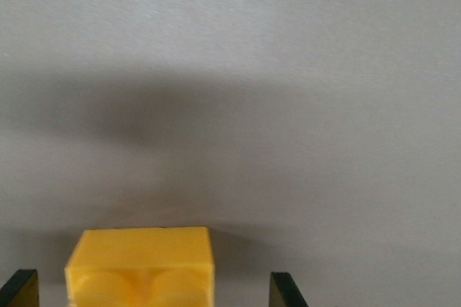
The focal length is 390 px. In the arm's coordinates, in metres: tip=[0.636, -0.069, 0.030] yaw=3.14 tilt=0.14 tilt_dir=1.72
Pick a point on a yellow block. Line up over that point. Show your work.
Yellow block: pixel (142, 287)
Going straight down, the gripper lands at: (157, 261)
Gap right in the image ~ -0.007 m
Gap up in the image ~ -0.010 m
Image right, in the arm's axes = (cos(yaw), sin(yaw)) = (cos(3.14), sin(3.14)) = (-1.000, 0.002)
Image up, in the arm's axes = (-sin(yaw), cos(yaw)) = (-0.002, -1.000)
Move = gap right * image right + gap up * image up = -0.007 * (-1.000, 0.002) + (-0.010) * (-0.002, -1.000) = (0.007, 0.010) m
Target = tip + move = (0.636, -0.069) + (0.007, 0.010) = (0.643, -0.059) m
Distance to move = sqrt(0.007**2 + 0.010**2) = 0.012 m
Lined up already (within 0.02 m)? 0.012 < 0.02, so yes
